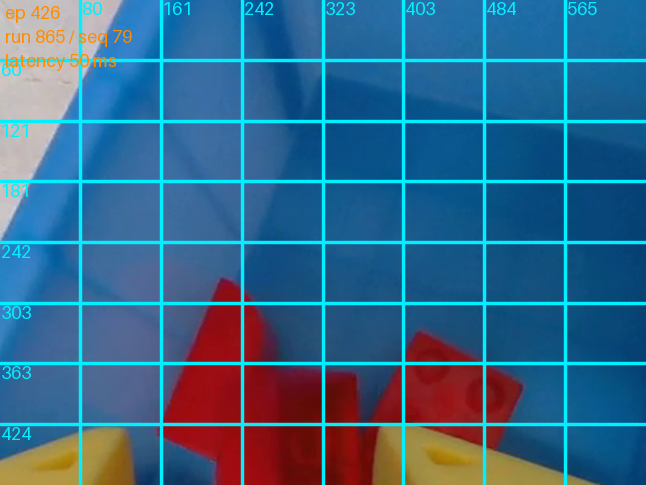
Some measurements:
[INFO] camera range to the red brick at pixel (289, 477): 15.7 cm
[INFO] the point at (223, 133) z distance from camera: 16.7 cm
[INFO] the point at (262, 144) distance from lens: 20.0 cm
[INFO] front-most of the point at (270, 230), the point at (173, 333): the point at (173, 333)
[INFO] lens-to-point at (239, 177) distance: 19.0 cm
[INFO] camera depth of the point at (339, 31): 21.0 cm
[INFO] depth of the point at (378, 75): 22.9 cm
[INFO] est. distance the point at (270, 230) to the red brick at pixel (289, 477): 9.0 cm
